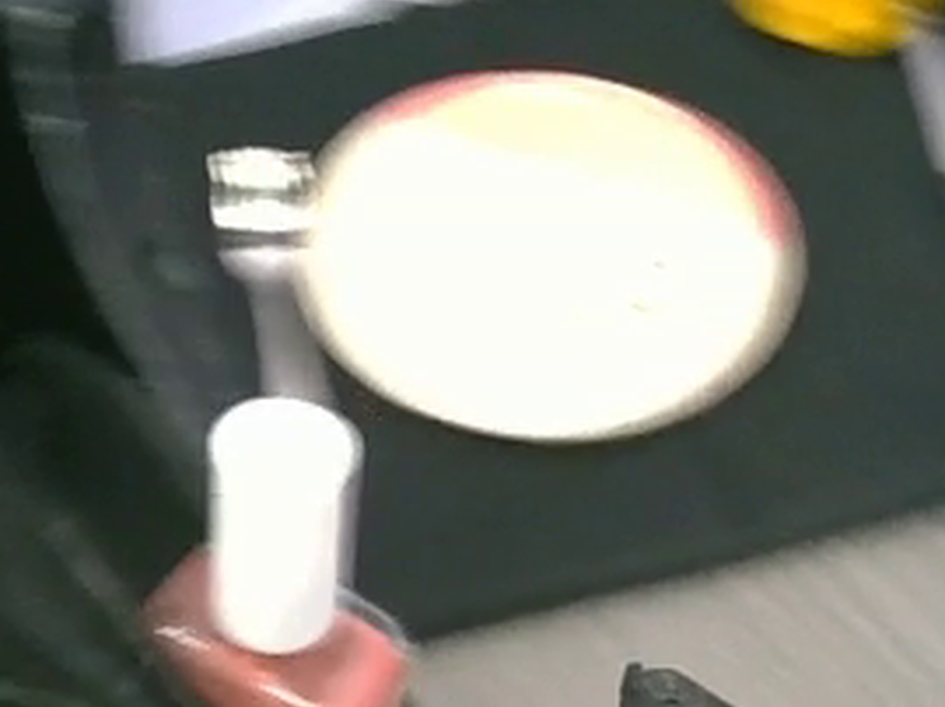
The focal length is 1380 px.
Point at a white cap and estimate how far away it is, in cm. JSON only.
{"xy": [281, 453], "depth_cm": 15.8}
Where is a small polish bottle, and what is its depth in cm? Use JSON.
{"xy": [302, 673], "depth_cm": 18.0}
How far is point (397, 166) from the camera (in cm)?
64.8
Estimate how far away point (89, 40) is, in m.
0.17
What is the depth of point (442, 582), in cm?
55.2
